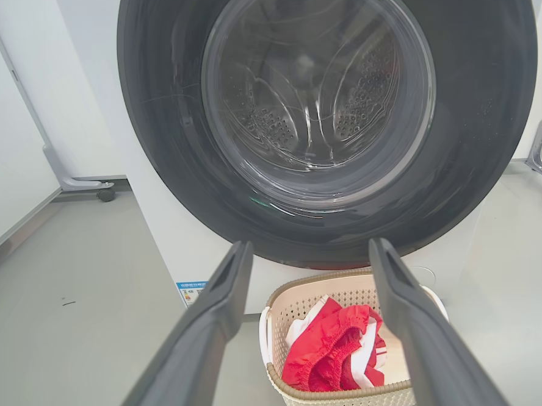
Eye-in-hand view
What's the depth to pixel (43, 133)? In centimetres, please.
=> about 106.9 cm
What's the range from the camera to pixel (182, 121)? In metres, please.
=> about 0.416 m
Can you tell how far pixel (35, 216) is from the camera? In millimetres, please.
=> about 1157 mm
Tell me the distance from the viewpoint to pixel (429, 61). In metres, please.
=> about 0.331 m
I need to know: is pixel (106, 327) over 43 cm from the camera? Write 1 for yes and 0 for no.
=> 1
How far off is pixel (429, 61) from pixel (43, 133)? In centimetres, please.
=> about 120.7 cm
